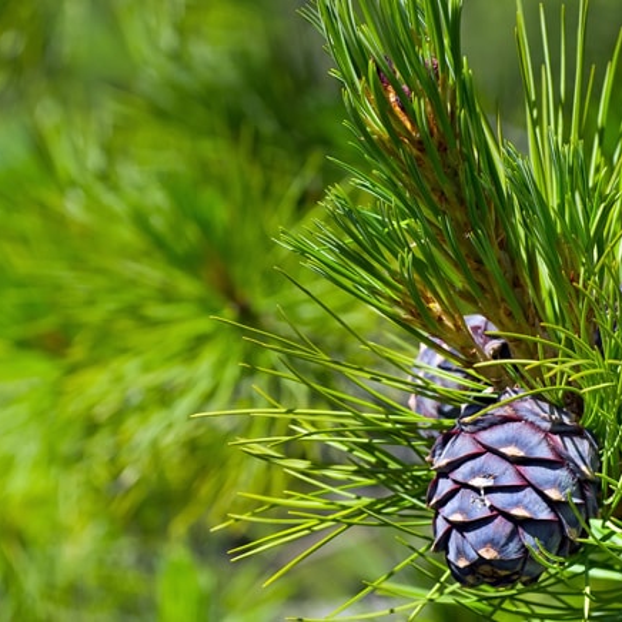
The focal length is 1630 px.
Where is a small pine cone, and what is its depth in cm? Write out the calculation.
Pixel: (511, 490)
Edge pixels: (467, 584), (549, 405)
Apparent span = √((549 − 467)² + (584 − 405)²) = 197 px
Actual span ≈ 6.0 cm
Distance = focal length × actual span ÷ apparent span = 1630 × 6.0 ÷ 197 = 49.6 cm
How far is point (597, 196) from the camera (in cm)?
51.9
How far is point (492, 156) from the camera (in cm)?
51.5
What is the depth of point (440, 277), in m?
0.513
